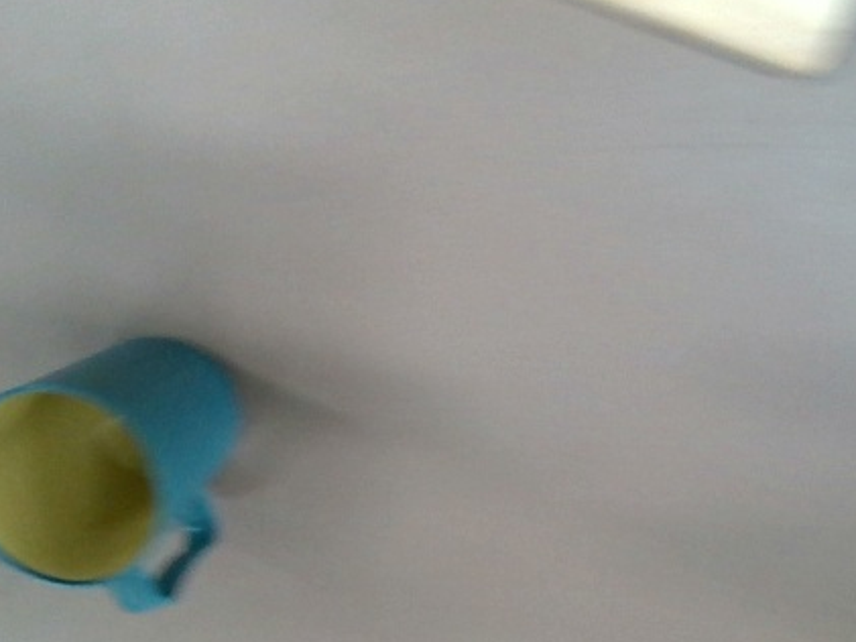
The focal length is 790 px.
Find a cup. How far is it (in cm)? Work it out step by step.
Position in the image: (86, 464)
Edges: (53, 581), (138, 340)
Span in the image = √((138 − 53)² + (581 − 340)²) = 256 px
Actual span ≈ 10.6 cm
Depth = focal length × actual span ÷ span in the image = 790 × 10.6 ÷ 256 = 32.7 cm
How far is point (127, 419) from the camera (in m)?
0.288
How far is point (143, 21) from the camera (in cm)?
32.3
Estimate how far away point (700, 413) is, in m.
0.367
